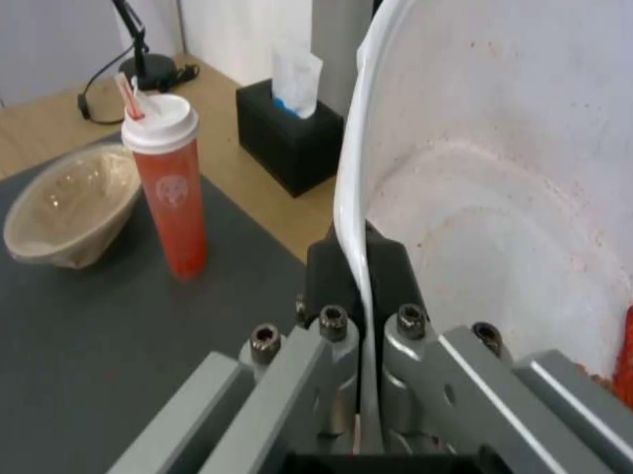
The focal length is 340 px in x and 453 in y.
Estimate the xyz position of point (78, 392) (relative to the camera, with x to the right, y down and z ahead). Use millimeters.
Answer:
(-283, 139, 402)

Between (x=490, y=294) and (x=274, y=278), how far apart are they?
37.1cm

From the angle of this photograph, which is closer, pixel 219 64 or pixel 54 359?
pixel 54 359

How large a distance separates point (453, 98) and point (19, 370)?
524 mm

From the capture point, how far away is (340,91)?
0.871 m

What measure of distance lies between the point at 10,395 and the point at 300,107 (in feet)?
1.748

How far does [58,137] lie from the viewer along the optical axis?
724mm

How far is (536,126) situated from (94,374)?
1.605 feet

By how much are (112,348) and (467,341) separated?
1.566 ft

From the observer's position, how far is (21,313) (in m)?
0.460

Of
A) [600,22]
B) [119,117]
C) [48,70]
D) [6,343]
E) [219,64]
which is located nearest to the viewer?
[600,22]

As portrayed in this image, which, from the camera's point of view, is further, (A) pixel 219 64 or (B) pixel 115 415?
(A) pixel 219 64

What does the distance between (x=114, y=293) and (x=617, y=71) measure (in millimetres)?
561

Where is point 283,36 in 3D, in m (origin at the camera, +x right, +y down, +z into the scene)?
(-0.078, -0.353, 0.784)

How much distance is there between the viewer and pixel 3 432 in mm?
372

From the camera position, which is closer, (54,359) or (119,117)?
(54,359)

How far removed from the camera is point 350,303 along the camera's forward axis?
10.1 cm

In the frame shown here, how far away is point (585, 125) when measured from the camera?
0.179 meters

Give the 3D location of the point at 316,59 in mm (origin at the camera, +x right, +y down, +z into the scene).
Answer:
(0, -244, 611)

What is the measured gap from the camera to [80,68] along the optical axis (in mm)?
1197

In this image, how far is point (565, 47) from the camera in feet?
0.551

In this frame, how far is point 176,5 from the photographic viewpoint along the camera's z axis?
1.019m

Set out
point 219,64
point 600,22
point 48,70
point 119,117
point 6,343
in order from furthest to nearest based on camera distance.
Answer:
point 48,70
point 219,64
point 119,117
point 6,343
point 600,22
